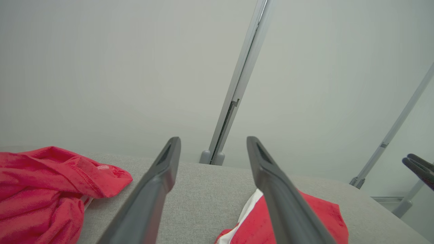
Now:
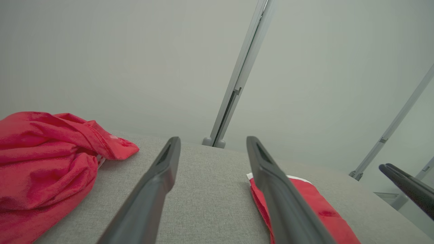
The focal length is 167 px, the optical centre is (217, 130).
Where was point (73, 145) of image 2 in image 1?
[54, 192]
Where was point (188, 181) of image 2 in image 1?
[188, 214]
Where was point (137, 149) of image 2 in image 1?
[130, 179]
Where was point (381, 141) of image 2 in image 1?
[382, 146]
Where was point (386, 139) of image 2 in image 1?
[386, 144]
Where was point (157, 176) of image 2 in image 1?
on the gripper
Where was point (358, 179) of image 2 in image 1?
[359, 186]
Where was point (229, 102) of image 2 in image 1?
[227, 114]
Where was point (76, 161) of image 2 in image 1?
[57, 213]
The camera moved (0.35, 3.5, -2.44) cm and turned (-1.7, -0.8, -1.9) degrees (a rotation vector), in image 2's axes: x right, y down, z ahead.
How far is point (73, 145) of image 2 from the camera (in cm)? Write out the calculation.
In image 1: (54, 192)
Lens distortion: too large to triangulate
Depth ≈ 18.9 cm
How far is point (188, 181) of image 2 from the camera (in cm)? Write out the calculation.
In image 1: (188, 214)
Lens distortion: small
Without the rotation = (188, 214) rotated by (1.7, 0.8, 1.9) degrees = (188, 207)
Disparity in y = 207 − 181 = 26 px
Pixels from centre = 207 − 130 = 77 px
Depth = (focal length × move down − pixels from centre × move ahead) ÷ disparity = (167 × 3.5 − 77 × (-2.44)) ÷ 26 = (584.5 − (-187.88)) ÷ 26 = 772.38 ÷ 26 = 29.7 cm
